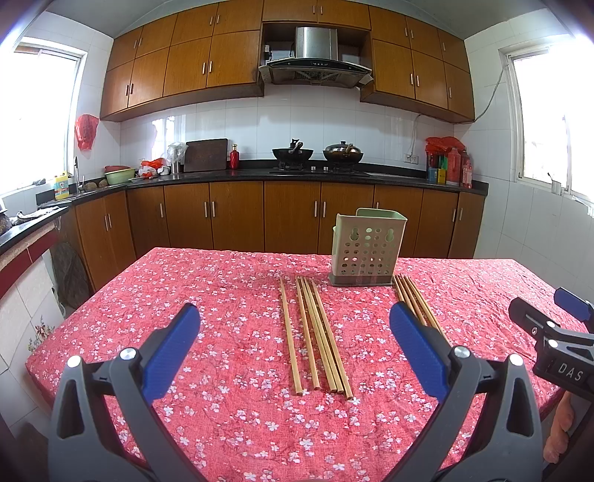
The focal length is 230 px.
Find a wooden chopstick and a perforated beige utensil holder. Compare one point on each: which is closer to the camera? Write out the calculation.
Wooden chopstick: at (326, 323), depth ≈ 32.0 cm
Perforated beige utensil holder: at (368, 238), depth ≈ 39.5 cm
Depths: 32.0 < 39.5
Closer: wooden chopstick
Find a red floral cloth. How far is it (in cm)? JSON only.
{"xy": [232, 410], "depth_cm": 18.0}
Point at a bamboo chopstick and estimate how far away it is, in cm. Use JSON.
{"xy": [304, 317], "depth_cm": 33.4}
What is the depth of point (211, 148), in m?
1.81
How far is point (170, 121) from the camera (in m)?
1.75
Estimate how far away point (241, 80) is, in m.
1.36
